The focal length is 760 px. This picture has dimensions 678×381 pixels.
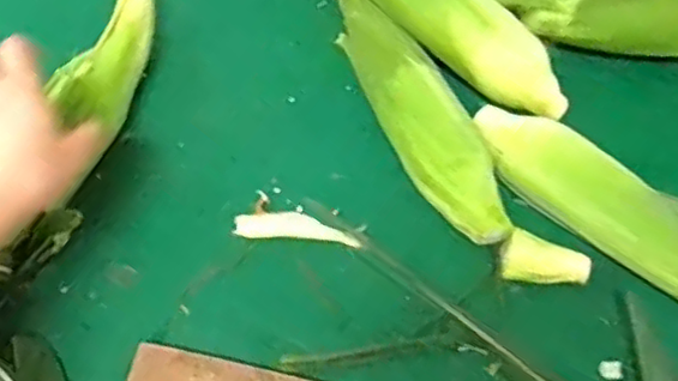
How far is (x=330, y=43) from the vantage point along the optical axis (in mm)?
633

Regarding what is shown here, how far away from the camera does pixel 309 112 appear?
1.997 feet

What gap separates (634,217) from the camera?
1.751ft

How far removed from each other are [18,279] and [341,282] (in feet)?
0.749

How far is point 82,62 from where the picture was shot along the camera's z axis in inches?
22.02

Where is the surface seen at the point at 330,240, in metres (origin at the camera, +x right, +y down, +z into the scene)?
(-0.007, 0.037, 0.557)

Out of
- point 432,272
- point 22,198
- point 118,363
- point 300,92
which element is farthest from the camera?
point 300,92

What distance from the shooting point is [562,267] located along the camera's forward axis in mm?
538

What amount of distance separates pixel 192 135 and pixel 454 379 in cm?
27.2

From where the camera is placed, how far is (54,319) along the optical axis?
1.674ft

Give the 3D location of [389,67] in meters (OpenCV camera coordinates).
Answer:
(0.038, -0.093, 0.586)

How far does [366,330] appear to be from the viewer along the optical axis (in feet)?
1.722

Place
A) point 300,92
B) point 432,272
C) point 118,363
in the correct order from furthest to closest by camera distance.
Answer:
1. point 300,92
2. point 432,272
3. point 118,363

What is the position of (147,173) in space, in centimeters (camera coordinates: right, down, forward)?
(-14.8, -1.3, 57.5)

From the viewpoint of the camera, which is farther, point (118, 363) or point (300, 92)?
point (300, 92)

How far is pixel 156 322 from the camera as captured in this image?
0.520 metres

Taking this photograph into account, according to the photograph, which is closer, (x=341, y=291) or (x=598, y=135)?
(x=341, y=291)

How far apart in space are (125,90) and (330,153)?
164 mm

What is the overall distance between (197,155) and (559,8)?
0.308 metres

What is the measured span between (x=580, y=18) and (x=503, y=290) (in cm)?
22.8

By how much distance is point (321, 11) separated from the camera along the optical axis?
646 millimetres

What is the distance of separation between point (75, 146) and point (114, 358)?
0.487 feet

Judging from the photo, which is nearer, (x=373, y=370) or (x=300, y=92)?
(x=373, y=370)
